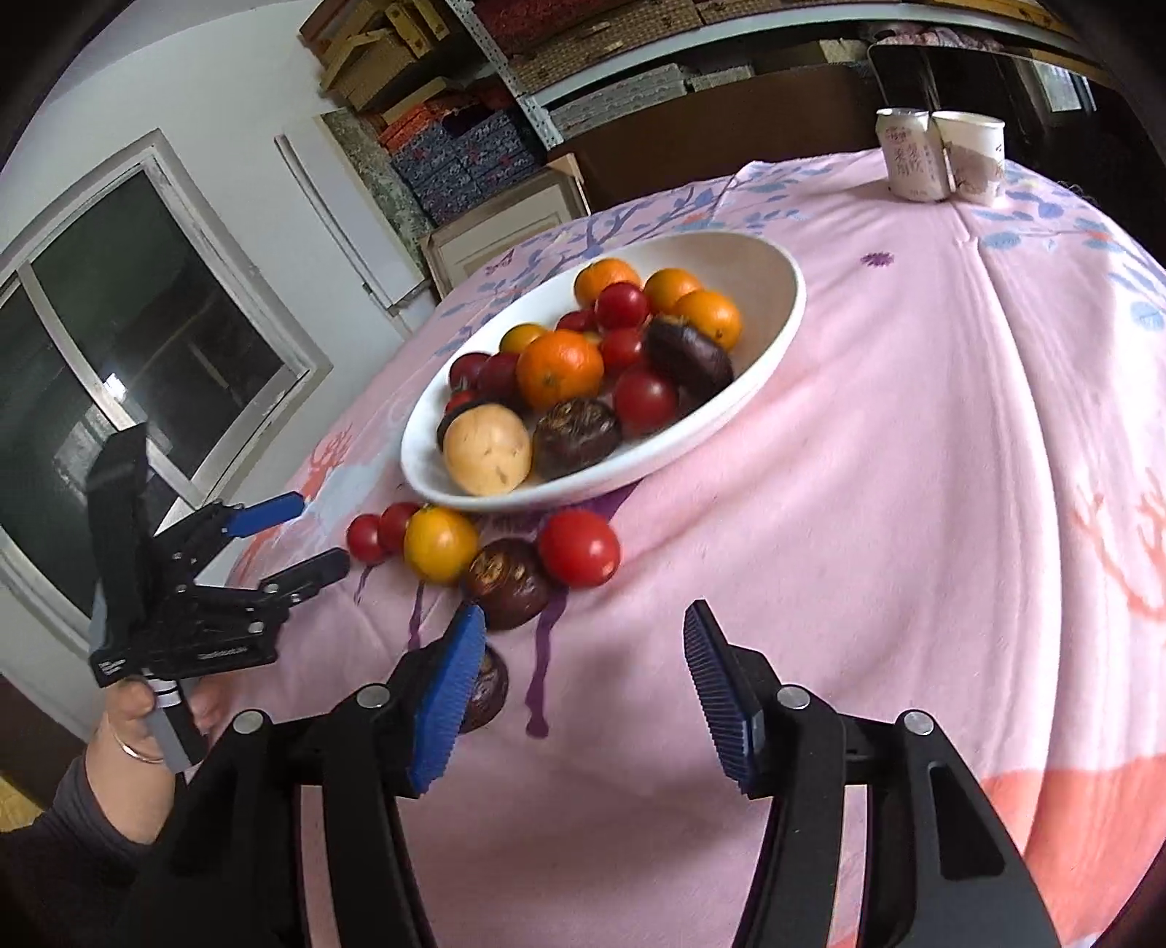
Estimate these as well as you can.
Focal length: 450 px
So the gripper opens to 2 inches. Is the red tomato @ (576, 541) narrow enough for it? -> Yes
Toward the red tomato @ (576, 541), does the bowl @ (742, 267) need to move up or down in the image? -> Down
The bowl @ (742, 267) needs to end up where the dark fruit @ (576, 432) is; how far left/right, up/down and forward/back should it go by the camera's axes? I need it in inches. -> Left by 3.9 inches, down by 4.4 inches, back by 1.6 inches
